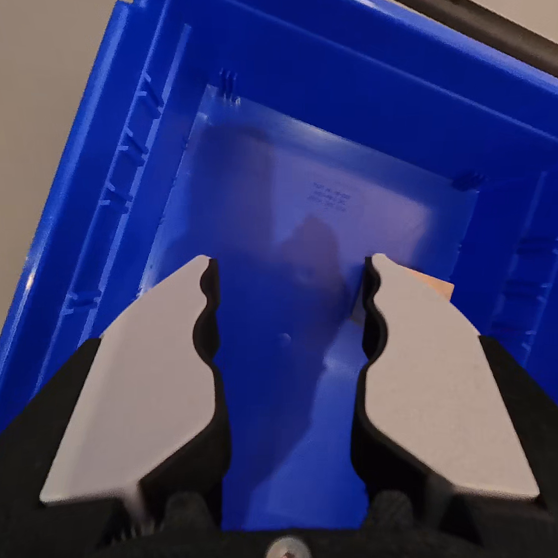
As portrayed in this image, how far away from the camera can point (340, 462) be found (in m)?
0.255

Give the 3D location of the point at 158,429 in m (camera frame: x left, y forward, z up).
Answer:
(0.021, 0.072, -0.027)

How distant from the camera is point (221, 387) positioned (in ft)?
0.267

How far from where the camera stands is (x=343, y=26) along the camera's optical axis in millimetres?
159

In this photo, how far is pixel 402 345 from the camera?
89 mm

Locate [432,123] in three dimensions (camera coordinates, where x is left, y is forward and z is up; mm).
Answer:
(-79, 202, 79)

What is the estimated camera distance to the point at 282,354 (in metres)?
0.249

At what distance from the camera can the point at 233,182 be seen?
24.2cm

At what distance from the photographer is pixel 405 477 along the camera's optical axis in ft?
0.217

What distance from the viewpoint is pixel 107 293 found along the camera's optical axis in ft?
0.644

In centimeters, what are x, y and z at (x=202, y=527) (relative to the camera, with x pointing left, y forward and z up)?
(1.1, 5.7, -3.5)

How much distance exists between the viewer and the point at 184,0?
0.171 m
